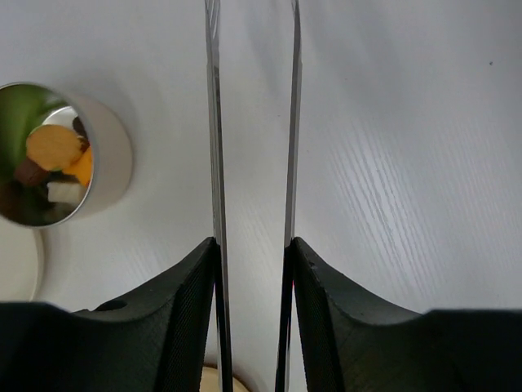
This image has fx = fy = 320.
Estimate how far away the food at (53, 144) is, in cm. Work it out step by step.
True span ≈ 4.0 cm
Edges: (53, 125), (53, 170)
Apparent span = 170 − 125 = 45 px
Distance = focal length × true span / apparent span = 320 × 4.0 / 45 = 28.4 cm
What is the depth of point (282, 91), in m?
0.279
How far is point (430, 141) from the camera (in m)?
0.269
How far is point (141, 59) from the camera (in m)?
0.291
